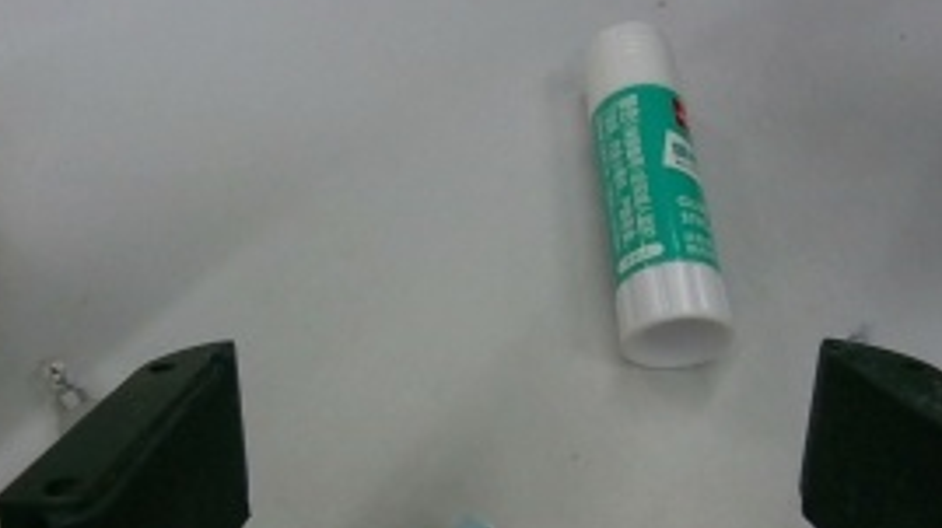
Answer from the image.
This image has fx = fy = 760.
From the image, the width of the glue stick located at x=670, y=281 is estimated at 2.2 centimeters.
